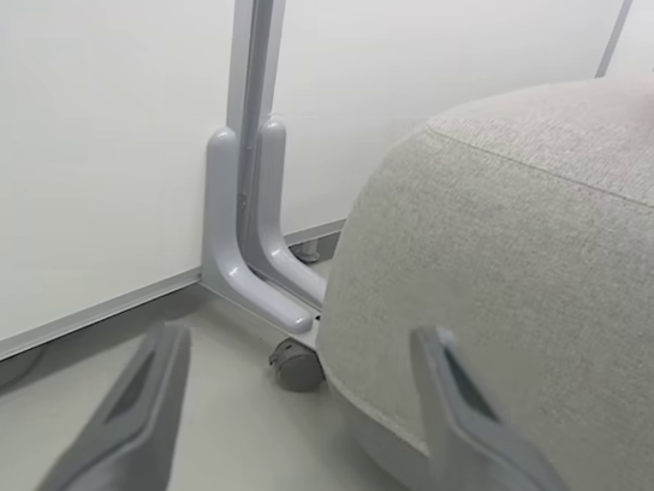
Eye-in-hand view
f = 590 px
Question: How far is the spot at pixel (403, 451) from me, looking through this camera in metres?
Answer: 0.452 m

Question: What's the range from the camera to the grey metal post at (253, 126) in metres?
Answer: 0.676 m

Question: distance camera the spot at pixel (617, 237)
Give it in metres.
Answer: 0.321 m

